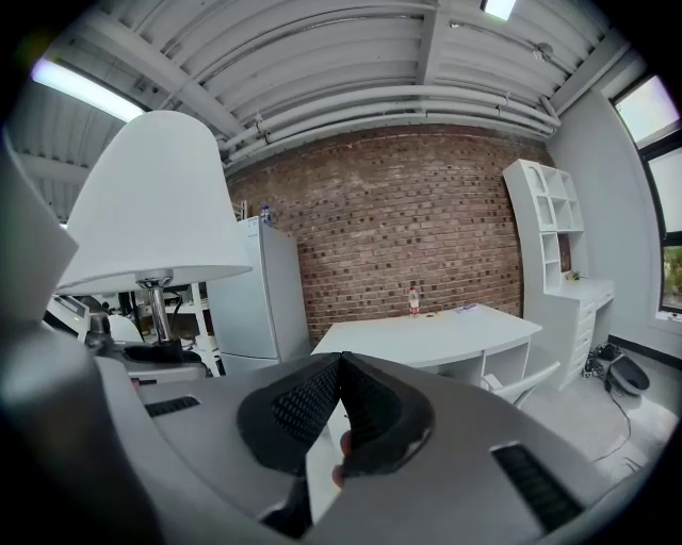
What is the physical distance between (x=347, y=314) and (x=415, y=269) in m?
0.696

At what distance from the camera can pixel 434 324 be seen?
0.922 m

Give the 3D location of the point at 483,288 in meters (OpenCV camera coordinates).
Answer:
(1.269, 0.146, 1.162)

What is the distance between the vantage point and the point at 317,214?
1441 mm

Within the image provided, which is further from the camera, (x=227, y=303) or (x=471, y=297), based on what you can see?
(x=471, y=297)

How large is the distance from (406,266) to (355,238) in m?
0.496

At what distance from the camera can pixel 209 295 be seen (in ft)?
3.100

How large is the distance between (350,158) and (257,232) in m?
1.166

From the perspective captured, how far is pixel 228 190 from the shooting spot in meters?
1.648

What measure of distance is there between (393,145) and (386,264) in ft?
3.867

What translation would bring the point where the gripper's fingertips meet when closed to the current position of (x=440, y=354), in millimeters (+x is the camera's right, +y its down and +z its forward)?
(438, 303, 482)

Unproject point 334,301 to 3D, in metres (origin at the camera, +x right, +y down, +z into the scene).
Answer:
(-0.061, 0.261, 1.426)

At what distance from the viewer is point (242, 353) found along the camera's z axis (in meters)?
0.904

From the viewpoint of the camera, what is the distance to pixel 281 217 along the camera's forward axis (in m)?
1.511

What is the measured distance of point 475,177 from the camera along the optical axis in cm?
114.1

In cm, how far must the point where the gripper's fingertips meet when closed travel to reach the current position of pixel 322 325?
142.3

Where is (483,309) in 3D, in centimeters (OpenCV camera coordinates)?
(103.8, 26.7, 93.8)

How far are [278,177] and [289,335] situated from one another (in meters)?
1.562

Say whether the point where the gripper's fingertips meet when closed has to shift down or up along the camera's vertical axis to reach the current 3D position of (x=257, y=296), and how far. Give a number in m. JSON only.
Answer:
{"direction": "down", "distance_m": 0.085}

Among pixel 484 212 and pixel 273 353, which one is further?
pixel 484 212

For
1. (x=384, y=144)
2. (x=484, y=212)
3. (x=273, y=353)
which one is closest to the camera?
(x=273, y=353)

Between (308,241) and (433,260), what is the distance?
1114 mm

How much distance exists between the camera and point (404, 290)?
1.305 metres

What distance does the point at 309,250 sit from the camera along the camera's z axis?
146.0 centimetres

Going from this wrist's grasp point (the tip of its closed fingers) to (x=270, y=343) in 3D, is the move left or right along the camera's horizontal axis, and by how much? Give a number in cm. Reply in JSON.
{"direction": "left", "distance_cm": 41.1}

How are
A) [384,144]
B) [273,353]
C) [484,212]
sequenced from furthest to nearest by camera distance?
[384,144]
[484,212]
[273,353]
